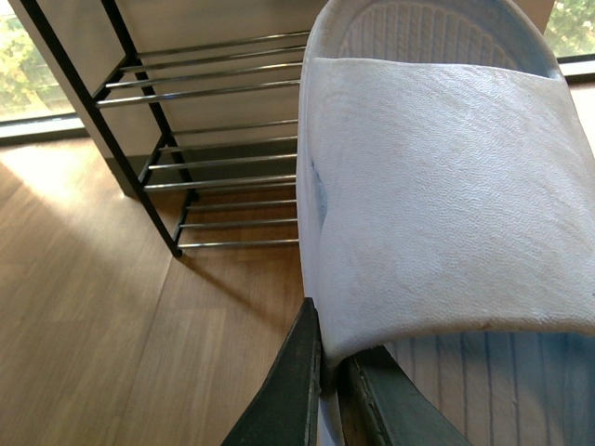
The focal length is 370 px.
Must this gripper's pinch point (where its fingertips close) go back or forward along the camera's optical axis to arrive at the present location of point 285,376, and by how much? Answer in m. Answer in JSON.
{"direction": "back", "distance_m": 0.033}

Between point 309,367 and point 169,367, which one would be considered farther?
point 169,367

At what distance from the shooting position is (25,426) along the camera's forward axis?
23.67 inches

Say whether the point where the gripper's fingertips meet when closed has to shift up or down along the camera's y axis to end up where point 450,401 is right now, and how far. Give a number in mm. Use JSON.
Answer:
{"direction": "down", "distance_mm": 31}

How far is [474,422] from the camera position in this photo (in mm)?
109

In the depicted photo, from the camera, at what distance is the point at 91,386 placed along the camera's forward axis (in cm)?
63.2

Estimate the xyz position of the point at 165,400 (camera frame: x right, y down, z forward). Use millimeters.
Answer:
(-217, 283, 602)

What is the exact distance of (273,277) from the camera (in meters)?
0.742

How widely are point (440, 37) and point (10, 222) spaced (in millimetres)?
1166

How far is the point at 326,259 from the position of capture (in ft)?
0.266

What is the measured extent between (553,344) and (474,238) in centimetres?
7.0

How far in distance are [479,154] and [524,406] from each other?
7.9 cm

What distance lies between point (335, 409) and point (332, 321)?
0.024 metres

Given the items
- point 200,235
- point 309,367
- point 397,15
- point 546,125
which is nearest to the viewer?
point 309,367

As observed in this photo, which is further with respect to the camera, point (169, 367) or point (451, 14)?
point (169, 367)

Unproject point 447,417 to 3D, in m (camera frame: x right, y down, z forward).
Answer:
(0.045, 0.057, 0.111)

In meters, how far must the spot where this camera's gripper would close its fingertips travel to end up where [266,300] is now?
0.622

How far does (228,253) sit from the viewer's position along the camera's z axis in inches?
31.41

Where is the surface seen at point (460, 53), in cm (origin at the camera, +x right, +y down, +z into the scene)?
(6.7, -7.2, 15.2)

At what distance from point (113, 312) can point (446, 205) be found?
2.569 feet

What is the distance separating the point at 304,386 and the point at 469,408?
0.073m

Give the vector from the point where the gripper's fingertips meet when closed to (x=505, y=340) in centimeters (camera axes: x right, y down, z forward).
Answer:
(5.8, 1.3, 1.6)

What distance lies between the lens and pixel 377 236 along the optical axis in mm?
75

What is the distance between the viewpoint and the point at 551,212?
78 mm

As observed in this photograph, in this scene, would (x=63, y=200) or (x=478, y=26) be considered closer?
(x=478, y=26)

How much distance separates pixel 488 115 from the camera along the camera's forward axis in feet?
0.308

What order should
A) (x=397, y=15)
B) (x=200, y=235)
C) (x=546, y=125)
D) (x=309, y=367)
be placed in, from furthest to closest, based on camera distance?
(x=200, y=235)
(x=397, y=15)
(x=546, y=125)
(x=309, y=367)
